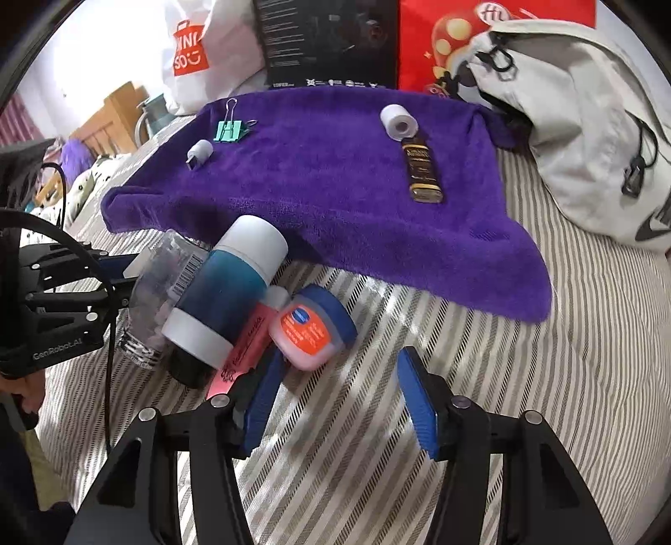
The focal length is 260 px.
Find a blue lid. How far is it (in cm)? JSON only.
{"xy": [346, 328], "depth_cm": 12.2}
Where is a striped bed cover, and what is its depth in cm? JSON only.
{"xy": [339, 470], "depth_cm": 9.8}
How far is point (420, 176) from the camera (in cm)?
16.8
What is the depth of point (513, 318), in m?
0.124
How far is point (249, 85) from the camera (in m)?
0.310
